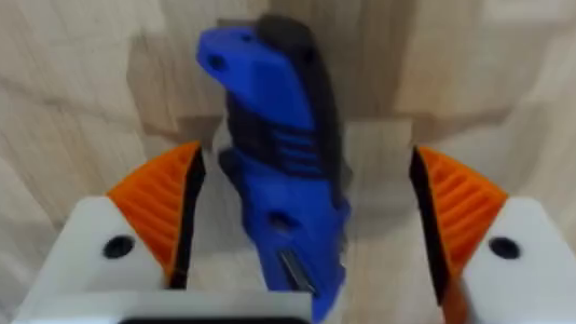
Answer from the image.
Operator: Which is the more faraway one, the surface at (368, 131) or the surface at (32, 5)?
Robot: surface at (368, 131)
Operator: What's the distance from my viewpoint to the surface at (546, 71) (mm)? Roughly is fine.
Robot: 180
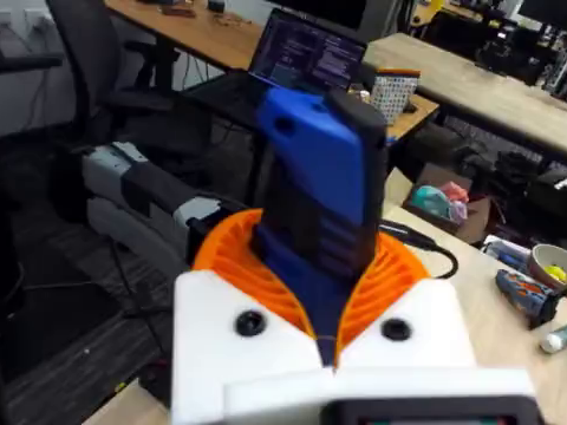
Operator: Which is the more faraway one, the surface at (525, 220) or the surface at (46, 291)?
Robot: surface at (525, 220)
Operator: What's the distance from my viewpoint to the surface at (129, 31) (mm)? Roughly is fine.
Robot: 2210
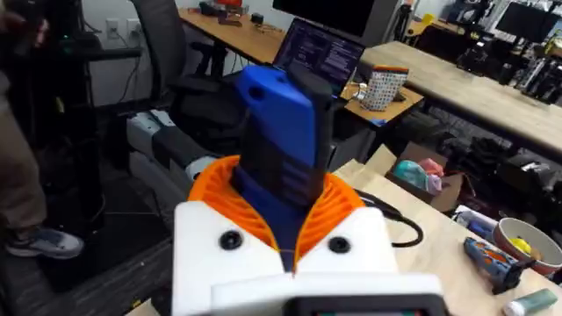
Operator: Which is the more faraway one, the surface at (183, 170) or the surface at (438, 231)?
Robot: surface at (438, 231)
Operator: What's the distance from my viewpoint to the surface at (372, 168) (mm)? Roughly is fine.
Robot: 1079
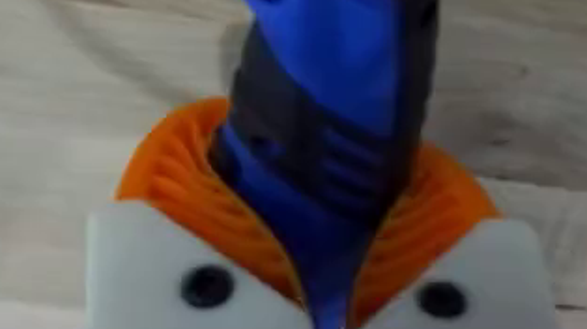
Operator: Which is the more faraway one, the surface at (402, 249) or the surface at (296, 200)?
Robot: surface at (296, 200)
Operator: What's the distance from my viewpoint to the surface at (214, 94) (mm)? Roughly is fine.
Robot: 227
